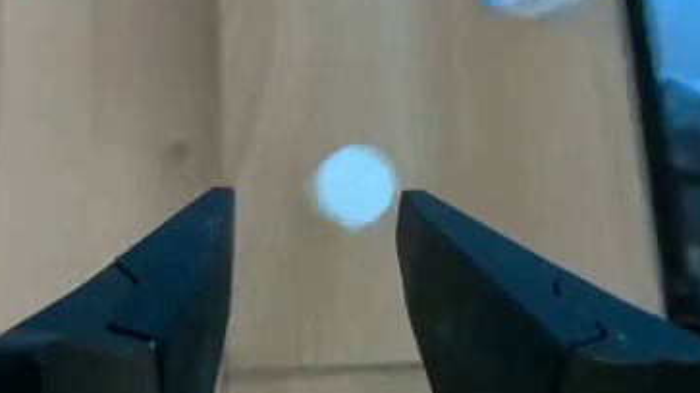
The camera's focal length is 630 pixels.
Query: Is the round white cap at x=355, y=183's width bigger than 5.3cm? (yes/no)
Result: No.
